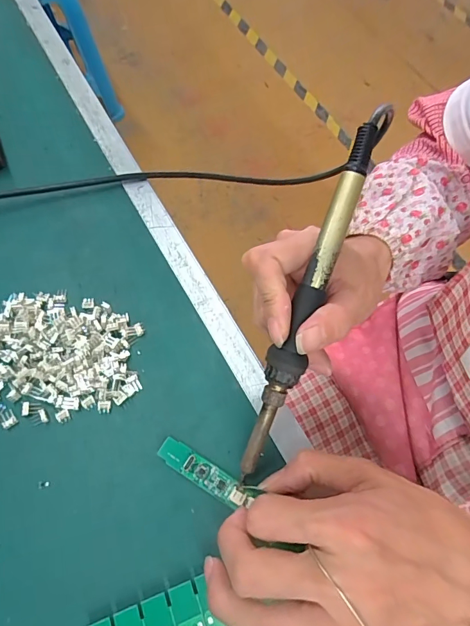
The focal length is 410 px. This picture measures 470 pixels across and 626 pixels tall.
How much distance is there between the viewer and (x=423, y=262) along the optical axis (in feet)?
1.026

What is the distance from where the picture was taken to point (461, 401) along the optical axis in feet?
0.979

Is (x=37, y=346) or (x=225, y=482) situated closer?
(x=225, y=482)

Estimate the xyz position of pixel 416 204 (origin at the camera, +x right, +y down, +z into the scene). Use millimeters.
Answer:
(133, -80, 297)

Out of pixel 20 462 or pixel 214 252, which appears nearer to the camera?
pixel 20 462

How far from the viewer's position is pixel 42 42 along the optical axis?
0.393 metres

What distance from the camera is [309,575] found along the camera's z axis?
0.170 metres

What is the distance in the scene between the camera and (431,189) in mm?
300

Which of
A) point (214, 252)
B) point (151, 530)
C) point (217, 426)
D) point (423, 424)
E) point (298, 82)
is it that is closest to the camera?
point (151, 530)

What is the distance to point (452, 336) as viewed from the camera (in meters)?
0.300

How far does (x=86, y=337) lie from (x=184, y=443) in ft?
0.303

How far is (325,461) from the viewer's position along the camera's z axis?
8.38 inches

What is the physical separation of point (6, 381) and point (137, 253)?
0.393 feet

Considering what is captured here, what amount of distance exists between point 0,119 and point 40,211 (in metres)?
0.112

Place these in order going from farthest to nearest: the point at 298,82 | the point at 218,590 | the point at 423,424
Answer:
the point at 298,82, the point at 423,424, the point at 218,590

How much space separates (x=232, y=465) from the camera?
9.34 inches

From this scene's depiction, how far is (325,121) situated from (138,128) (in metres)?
0.687

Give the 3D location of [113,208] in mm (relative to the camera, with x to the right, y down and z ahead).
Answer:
(-93, -80, 311)

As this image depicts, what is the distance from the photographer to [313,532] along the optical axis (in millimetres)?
177

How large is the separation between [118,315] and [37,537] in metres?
0.134

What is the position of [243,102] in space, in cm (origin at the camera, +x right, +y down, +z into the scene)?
(3.3, -79.8, 153.7)

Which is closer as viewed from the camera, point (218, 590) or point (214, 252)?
point (218, 590)

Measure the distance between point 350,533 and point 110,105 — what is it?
1.571 meters
